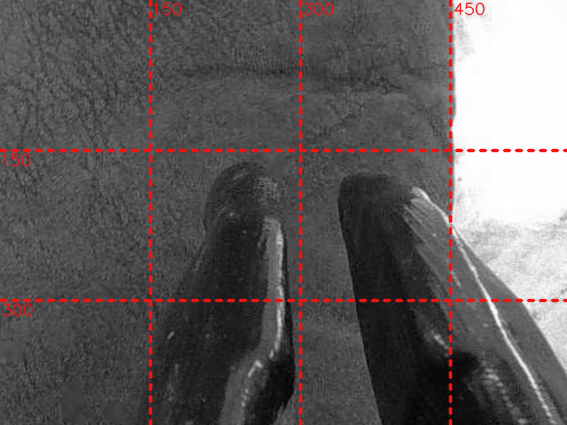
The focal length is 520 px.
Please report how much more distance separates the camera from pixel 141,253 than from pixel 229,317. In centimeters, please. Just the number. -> 6.9
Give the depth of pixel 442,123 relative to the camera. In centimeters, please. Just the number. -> 17.0
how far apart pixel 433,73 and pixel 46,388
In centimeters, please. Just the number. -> 14.4
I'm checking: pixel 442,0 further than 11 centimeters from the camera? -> Yes.
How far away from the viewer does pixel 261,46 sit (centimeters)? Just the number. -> 14.8
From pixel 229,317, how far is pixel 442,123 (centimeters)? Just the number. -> 13.0
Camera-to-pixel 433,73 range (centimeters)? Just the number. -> 16.8
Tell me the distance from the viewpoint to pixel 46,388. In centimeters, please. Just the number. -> 12.4
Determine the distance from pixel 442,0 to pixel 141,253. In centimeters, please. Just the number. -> 13.3
